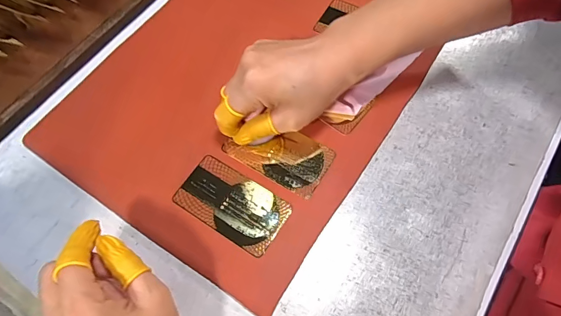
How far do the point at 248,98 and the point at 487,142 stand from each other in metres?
0.210

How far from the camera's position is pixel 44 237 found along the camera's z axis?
0.301 m

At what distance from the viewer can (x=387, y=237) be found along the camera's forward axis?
0.967 ft

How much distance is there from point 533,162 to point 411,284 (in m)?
0.152

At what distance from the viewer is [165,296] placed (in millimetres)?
233

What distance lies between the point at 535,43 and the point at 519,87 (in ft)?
0.189

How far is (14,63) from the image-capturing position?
1.035 feet

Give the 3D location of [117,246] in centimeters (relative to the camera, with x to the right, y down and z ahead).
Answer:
(-10.4, 5.6, 24.1)

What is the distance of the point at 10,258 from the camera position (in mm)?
294

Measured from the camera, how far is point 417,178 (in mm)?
314

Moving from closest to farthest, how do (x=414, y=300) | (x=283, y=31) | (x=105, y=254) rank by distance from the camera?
(x=105, y=254), (x=414, y=300), (x=283, y=31)

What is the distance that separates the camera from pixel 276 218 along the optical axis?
0.966ft

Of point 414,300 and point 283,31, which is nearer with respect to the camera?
point 414,300

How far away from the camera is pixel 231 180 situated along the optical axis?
0.308 metres

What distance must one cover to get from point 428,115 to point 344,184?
0.342ft

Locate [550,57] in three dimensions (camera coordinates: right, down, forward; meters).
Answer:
(0.259, -0.096, 0.363)

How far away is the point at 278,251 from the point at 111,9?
276 mm

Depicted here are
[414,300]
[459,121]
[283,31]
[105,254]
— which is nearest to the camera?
[105,254]

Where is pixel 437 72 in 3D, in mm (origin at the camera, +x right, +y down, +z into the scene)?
(148, -80, 359)

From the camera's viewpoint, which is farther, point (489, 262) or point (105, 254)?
point (489, 262)

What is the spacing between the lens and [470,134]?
0.330 metres

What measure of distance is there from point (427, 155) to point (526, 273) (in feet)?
0.455

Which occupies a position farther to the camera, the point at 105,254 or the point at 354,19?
the point at 354,19
